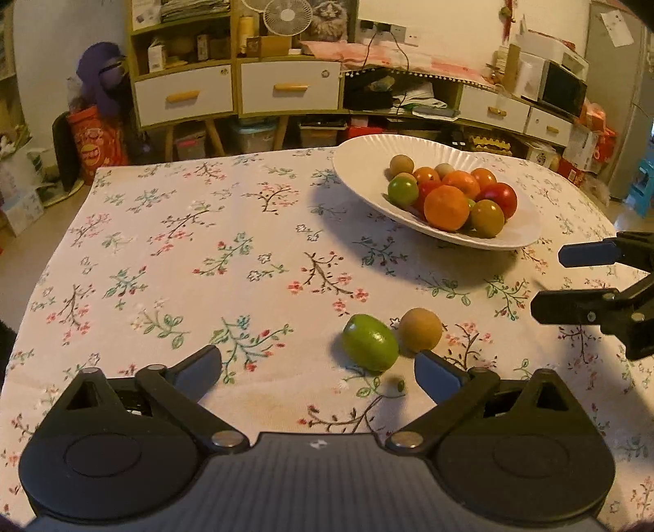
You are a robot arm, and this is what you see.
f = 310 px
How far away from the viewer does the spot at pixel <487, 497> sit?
roughly 1.4 in
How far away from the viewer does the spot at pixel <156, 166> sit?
roughly 13.0 in
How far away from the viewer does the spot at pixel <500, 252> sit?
roughly 9.5 in
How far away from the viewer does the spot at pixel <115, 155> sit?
roughly 38.2 in
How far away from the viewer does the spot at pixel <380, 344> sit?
roughly 6.1 in
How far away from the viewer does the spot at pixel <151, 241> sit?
roughly 9.2 in
